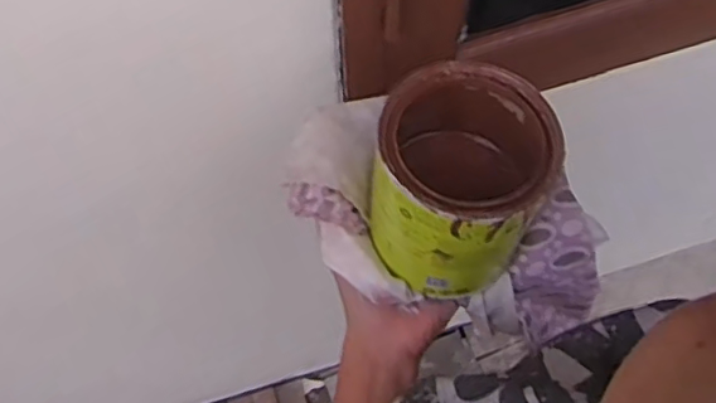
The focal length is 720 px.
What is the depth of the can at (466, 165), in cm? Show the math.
Endpoints: (463, 60), (463, 296)
True size ≈ 14.9 cm
Apparent size = 296 - 60 = 236 px
Depth = focal length × true size / apparent size = 720 × 14.9 / 236 = 45.5 cm
